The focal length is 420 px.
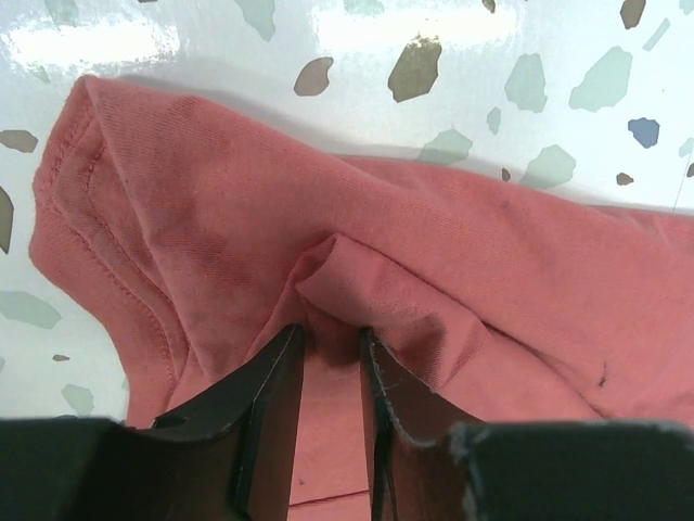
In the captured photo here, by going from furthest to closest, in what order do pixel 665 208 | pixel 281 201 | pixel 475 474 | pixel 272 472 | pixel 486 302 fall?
pixel 665 208 → pixel 486 302 → pixel 281 201 → pixel 272 472 → pixel 475 474

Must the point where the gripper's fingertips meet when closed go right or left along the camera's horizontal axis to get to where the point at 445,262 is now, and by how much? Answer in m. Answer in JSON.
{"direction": "right", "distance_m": 0.038}

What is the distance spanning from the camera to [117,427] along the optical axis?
0.04 m

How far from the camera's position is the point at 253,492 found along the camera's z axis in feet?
0.23

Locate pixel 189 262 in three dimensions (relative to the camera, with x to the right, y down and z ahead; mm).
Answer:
(-51, -1, 129)

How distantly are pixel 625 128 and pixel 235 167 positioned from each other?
0.14 m

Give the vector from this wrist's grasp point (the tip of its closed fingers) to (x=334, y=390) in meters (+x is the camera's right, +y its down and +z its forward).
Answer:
(0.001, 0.024, 0.014)

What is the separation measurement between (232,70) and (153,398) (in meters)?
0.12

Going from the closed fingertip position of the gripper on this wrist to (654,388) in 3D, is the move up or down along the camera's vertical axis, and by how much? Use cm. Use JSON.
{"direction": "down", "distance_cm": 3.4}

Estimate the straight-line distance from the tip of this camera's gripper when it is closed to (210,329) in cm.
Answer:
4.0

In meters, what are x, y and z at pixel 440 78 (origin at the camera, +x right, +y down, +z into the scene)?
(0.027, -0.059, 0.133)

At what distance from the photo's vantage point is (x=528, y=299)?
6.12 inches

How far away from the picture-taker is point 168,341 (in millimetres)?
152

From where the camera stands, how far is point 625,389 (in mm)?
187

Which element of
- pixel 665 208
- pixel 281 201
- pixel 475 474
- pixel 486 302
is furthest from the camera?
pixel 665 208

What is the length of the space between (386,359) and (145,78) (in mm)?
103

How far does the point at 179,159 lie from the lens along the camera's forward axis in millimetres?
114

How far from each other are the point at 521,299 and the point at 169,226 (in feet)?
0.40

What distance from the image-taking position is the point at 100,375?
15.7cm

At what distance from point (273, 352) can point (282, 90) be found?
7.7 cm

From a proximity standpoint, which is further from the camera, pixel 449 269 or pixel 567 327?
pixel 567 327

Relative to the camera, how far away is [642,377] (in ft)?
0.62

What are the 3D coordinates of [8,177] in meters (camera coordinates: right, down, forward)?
(-0.102, -0.026, 0.123)

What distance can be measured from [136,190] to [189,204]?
0.01m

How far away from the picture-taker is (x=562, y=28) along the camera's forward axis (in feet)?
0.44

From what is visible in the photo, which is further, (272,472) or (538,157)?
(538,157)

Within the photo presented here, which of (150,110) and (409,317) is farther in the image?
(409,317)
